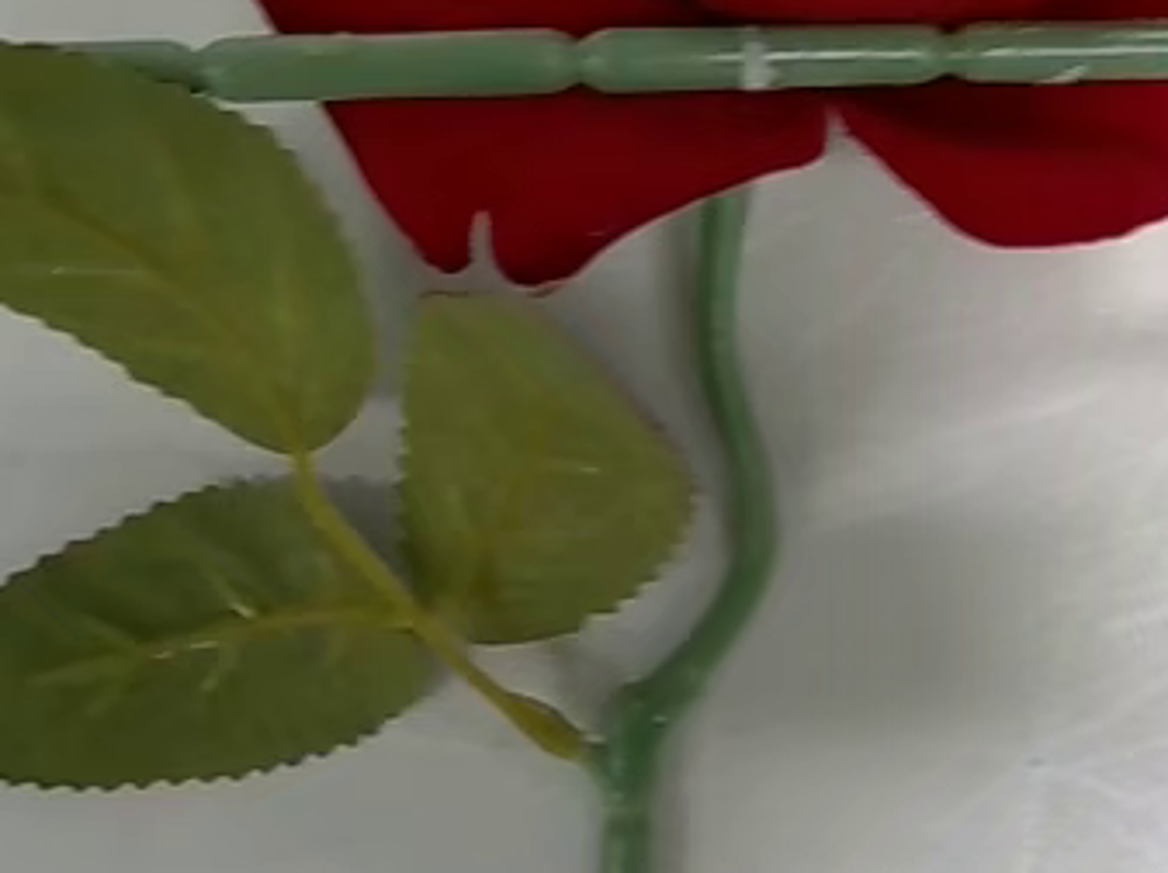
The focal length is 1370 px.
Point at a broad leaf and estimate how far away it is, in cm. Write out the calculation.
Pixel: (521, 483)
Opposite edges: (549, 323), (549, 635)
Size in pixels = 635 - 323 = 312 px
Actual size ≈ 3.5 cm
Depth = focal length * actual size / size in pixels = 1370 * 3.5 / 312 = 15.4 cm
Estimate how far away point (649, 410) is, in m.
0.156
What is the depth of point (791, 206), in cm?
15.8
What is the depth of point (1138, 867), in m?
0.156
